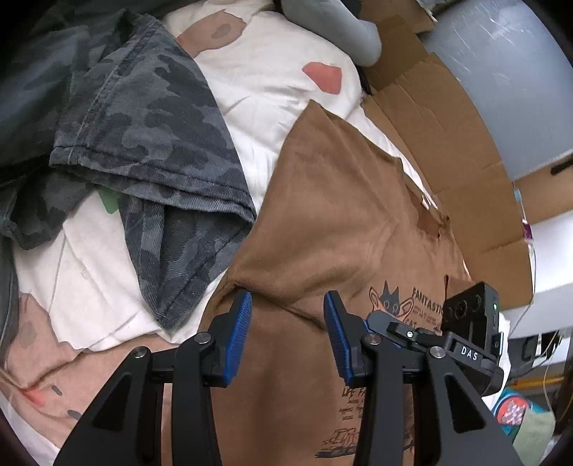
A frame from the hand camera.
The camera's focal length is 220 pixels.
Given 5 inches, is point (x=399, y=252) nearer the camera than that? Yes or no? no
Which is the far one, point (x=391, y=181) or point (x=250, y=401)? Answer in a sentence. Between point (x=391, y=181) and point (x=250, y=401), the one lying at greater depth is point (x=391, y=181).
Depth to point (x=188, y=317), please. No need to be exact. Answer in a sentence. The distance between the lens and point (x=188, y=317) is 5 inches.
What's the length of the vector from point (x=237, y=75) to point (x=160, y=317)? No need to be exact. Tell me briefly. Straight-line distance, point (x=237, y=75) to point (x=160, y=317): 10 inches.
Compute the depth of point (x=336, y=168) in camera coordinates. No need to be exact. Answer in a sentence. Point (x=336, y=168) lies at roughly 9 inches from the camera.
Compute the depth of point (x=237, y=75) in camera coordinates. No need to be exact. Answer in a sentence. The distance between the lens and point (x=237, y=75) is 7 inches.
